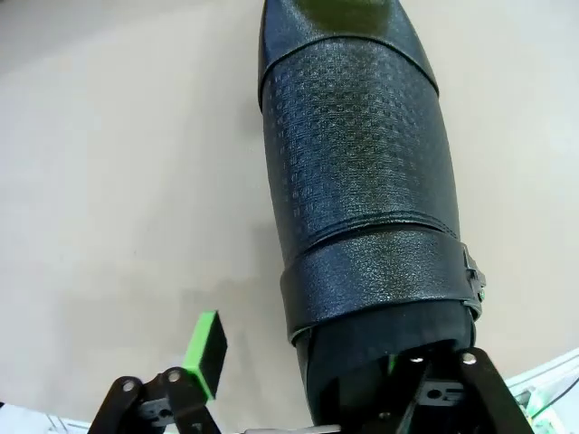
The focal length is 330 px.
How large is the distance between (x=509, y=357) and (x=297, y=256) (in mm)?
214

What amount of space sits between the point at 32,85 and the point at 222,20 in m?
0.129

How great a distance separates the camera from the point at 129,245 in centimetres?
17.2

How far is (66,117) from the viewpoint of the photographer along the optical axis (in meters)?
0.153

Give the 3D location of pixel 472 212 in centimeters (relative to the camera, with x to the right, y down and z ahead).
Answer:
(10.5, -0.6, 17.3)

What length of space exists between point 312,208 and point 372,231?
2.1 cm

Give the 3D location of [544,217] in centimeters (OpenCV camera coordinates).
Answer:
(16.9, -0.3, 17.5)

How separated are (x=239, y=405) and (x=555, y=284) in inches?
9.79

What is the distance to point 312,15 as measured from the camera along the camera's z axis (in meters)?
0.112

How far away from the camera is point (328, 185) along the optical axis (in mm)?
106

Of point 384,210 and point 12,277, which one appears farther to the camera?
point 12,277

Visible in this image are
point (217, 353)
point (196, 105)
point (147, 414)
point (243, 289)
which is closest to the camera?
point (147, 414)

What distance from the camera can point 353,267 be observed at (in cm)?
9.6

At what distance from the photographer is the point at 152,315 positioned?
18.2cm

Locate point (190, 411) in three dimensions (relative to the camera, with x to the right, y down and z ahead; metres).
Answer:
(-0.030, 0.056, 0.083)

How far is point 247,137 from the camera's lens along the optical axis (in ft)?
0.527

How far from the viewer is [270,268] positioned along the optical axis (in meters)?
0.177

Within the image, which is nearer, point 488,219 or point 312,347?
point 312,347

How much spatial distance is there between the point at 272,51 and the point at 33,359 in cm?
28.4

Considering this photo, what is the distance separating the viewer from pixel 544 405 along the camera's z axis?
1.211 ft

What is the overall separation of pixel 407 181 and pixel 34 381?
1.051 feet

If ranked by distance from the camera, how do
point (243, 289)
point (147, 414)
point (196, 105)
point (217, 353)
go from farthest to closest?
point (243, 289)
point (196, 105)
point (217, 353)
point (147, 414)

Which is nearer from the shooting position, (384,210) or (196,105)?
(384,210)
